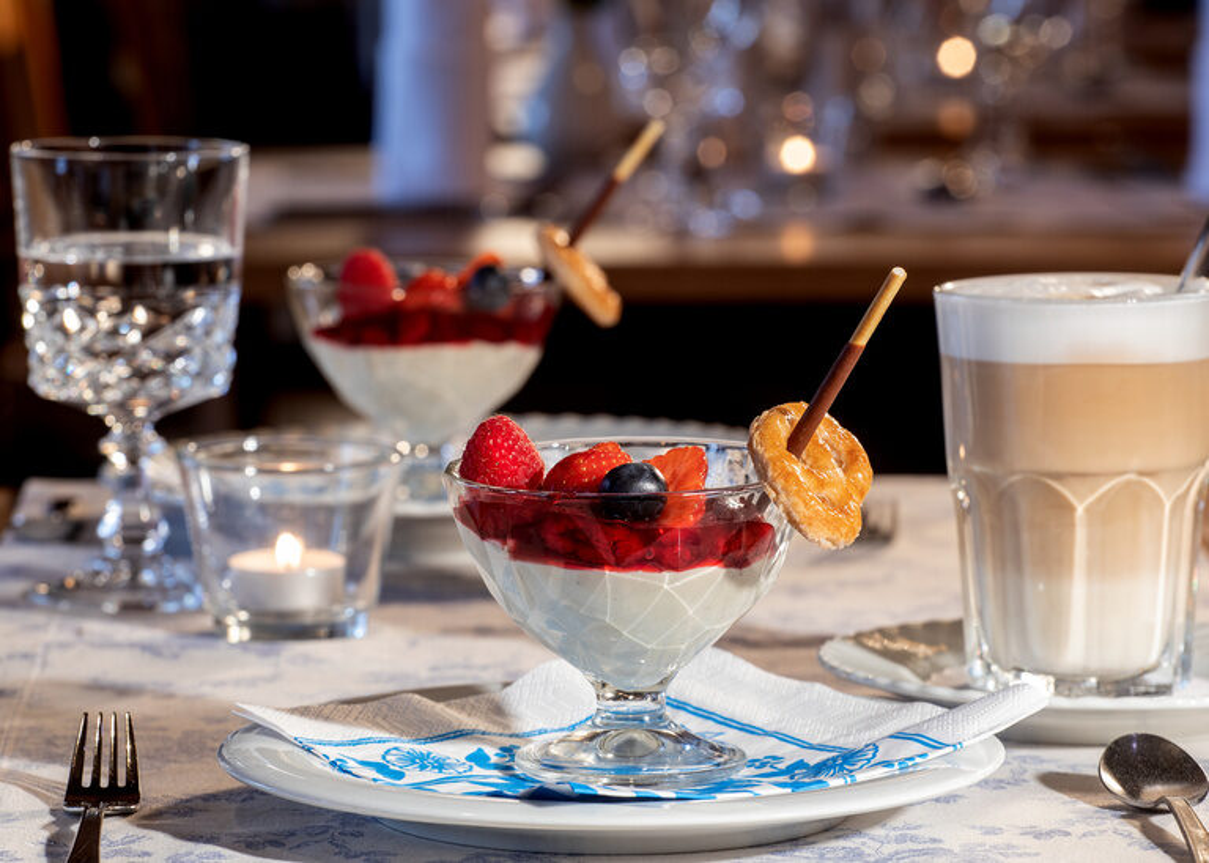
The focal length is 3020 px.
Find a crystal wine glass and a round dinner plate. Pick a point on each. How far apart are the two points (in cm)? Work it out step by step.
Crystal wine glass: at (128, 322), depth ≈ 110.6 cm
Round dinner plate: at (591, 821), depth ≈ 74.8 cm
Gap in the image plane ≈ 21.9 cm
Depth gap = 110.6 − 74.8 = 35.8 cm
Straight-line distance = √(gap in the image plane² + depth gap²) = √(21.9² + 35.8²) = 42.0 cm
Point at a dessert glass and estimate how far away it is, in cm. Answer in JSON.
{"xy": [627, 602], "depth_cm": 80.4}
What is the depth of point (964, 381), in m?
0.902
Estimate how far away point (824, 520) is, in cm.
80.4
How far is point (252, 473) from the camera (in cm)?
102.6
